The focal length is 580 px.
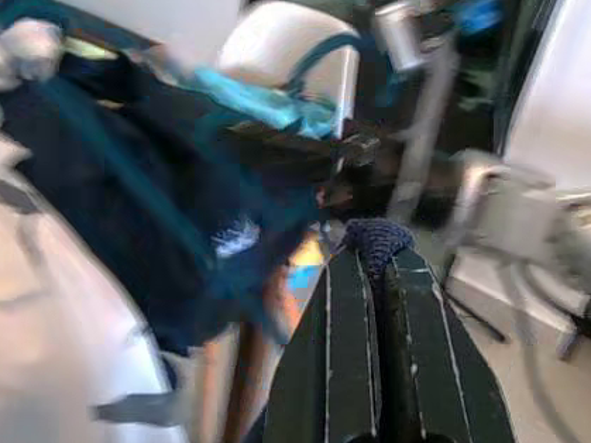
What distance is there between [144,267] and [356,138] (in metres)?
0.230

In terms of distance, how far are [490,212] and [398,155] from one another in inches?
2.18

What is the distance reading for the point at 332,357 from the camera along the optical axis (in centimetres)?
7.4

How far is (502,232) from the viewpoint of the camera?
0.884 feet

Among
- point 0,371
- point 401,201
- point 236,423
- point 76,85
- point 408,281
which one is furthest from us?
point 236,423

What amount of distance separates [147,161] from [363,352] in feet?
1.217

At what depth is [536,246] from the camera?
0.267 m

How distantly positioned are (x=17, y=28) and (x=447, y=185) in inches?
15.06

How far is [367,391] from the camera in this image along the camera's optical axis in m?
0.069

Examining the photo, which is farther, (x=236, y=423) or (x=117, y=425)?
(x=236, y=423)

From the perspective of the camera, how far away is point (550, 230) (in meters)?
0.263

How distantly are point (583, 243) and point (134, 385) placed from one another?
306 mm

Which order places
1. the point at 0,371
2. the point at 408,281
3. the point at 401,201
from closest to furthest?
the point at 408,281
the point at 401,201
the point at 0,371

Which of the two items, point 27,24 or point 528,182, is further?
point 27,24

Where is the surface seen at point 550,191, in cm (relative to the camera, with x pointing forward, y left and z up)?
(26.5, -12.2, 1.4)

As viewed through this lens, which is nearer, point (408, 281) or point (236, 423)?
point (408, 281)

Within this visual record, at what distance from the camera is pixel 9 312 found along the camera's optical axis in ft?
1.234

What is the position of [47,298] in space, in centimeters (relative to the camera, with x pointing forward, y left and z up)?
(38.3, 15.9, -4.9)

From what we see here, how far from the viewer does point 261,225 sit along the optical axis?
40.6 cm

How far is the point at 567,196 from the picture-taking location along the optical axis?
0.865 ft

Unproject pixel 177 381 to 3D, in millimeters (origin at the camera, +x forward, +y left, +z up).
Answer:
(436, 86, -117)

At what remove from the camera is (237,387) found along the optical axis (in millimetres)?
850

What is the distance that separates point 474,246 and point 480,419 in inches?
8.62
